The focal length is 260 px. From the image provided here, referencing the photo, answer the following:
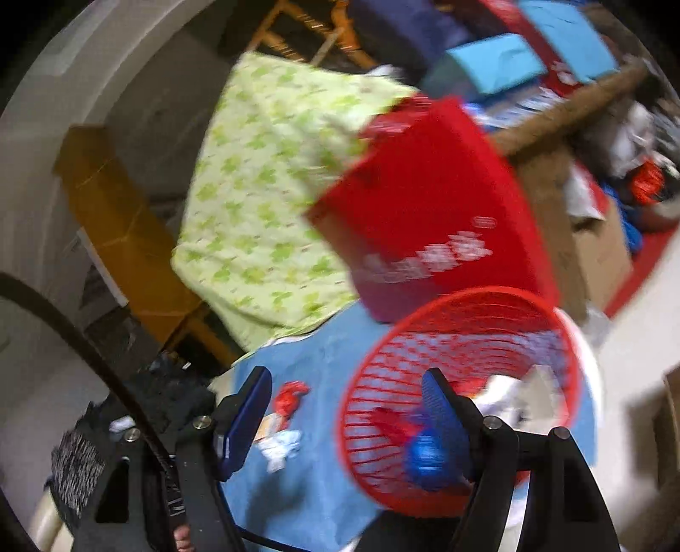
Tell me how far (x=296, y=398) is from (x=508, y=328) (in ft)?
1.645

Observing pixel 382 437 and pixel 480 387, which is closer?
pixel 382 437

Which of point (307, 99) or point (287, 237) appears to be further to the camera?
point (287, 237)

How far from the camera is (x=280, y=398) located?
23.16 inches

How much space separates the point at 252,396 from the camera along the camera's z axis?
0.096 meters

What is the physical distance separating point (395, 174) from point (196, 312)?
133.8 centimetres

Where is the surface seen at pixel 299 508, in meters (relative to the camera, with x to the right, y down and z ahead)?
(-0.073, 0.342, 0.322)

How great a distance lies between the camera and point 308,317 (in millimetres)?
1134

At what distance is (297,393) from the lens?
608 millimetres

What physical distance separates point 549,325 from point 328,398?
0.464 m

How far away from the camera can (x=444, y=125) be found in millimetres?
195

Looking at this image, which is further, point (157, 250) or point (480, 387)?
point (157, 250)

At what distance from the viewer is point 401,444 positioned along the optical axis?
25.3 cm

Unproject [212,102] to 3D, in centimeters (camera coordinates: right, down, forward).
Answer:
(-168.3, -252.7, 230.1)

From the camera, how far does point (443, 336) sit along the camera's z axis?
32.1cm

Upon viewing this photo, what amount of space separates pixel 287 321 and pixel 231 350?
44.5 centimetres

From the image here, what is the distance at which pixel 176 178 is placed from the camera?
3017 mm

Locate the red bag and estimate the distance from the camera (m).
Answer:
(429,203), 0.263 m
